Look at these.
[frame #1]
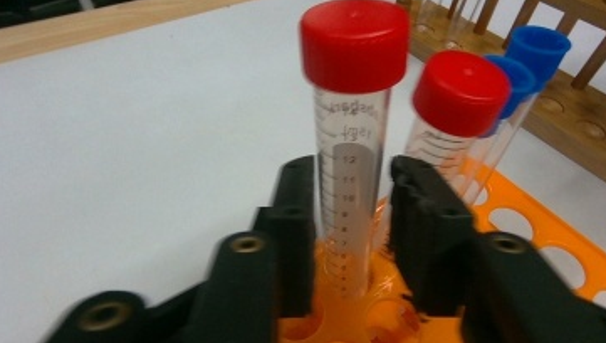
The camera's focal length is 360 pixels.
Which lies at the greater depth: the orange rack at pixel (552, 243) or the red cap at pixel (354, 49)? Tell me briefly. The orange rack is deeper.
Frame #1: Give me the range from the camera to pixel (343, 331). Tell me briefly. About 114 millimetres from the camera.
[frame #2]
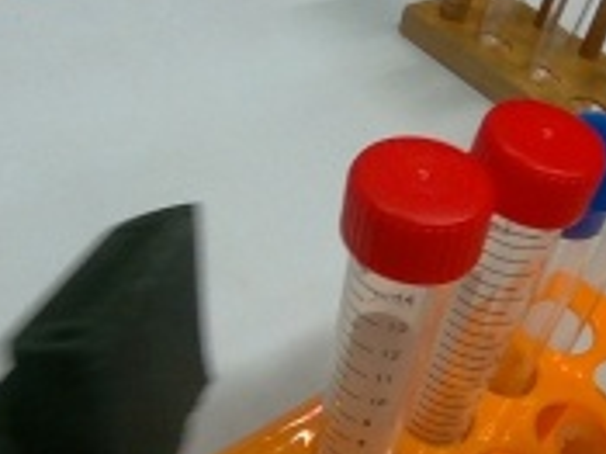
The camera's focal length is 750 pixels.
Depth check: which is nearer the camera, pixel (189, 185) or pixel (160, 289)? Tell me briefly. Pixel (160, 289) is closer.
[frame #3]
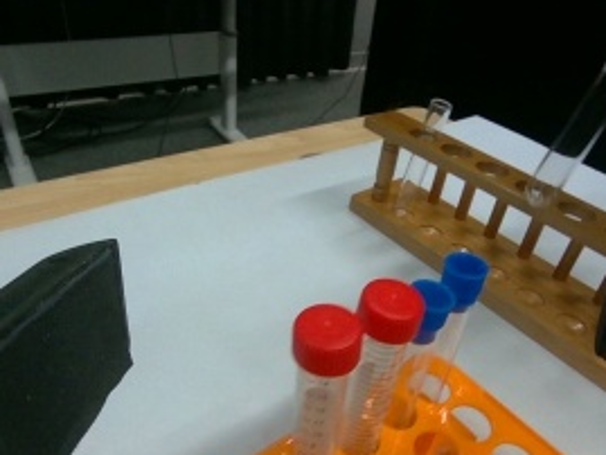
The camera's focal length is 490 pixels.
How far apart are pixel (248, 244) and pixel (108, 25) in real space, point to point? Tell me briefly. Roughly 1768 millimetres.
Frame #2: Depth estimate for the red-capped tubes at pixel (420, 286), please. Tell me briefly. I'd say 102 millimetres.
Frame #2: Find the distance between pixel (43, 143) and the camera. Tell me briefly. Roughly 282 millimetres from the viewpoint.
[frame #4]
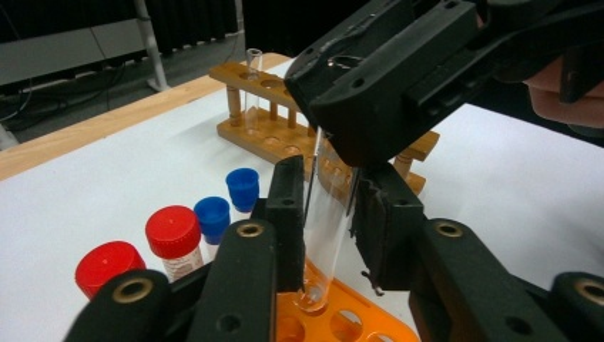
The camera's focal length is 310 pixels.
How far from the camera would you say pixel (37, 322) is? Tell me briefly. Pixel (37, 322) sits about 209 millimetres away.
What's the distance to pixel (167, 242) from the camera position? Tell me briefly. It's roughly 120 millimetres from the lens.
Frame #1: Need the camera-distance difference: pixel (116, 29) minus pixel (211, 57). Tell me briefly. Around 60 millimetres deeper.
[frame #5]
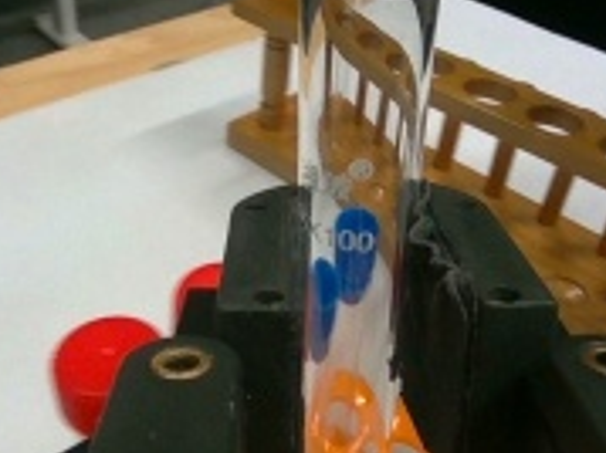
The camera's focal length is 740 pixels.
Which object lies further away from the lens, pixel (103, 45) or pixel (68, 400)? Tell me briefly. I'd go with pixel (103, 45).
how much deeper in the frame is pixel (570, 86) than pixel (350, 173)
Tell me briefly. Pixel (570, 86) sits 430 millimetres further back.
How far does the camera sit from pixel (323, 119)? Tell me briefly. Pixel (323, 119) sits about 74 millimetres away.
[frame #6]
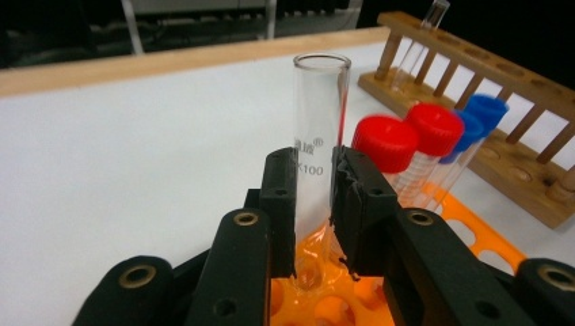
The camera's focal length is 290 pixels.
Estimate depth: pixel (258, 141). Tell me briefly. 271 millimetres from the camera.
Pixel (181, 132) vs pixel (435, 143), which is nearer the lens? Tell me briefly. Pixel (435, 143).
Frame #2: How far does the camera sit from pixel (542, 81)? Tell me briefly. Somewhere near 331 millimetres.
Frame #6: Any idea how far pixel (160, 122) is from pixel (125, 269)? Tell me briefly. Somewhere around 238 millimetres.
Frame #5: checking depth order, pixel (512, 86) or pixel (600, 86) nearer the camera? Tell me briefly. Pixel (512, 86) is closest.
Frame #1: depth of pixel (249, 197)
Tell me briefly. Looks like 207 millimetres.
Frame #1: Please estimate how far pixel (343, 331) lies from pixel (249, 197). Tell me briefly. Estimated: 109 millimetres.
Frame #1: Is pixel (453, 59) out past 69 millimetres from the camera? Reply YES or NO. YES
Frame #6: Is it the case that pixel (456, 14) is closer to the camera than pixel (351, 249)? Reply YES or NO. NO
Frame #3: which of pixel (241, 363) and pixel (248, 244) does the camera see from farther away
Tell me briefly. I'd go with pixel (248, 244).
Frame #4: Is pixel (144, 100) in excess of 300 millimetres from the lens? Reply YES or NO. YES
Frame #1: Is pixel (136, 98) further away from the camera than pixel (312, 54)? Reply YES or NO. YES
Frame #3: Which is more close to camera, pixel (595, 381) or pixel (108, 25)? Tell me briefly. Pixel (595, 381) is the nearer one.
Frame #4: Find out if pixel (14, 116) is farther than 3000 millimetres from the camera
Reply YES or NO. NO
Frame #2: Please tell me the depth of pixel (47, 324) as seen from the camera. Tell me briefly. It's about 73 millimetres away.
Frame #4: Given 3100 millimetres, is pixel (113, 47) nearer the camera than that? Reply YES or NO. YES
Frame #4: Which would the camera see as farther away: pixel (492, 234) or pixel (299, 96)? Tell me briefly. I think pixel (492, 234).
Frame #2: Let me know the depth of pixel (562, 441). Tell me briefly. 168 millimetres.
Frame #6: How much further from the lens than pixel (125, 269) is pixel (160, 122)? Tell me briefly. 214 millimetres, approximately.
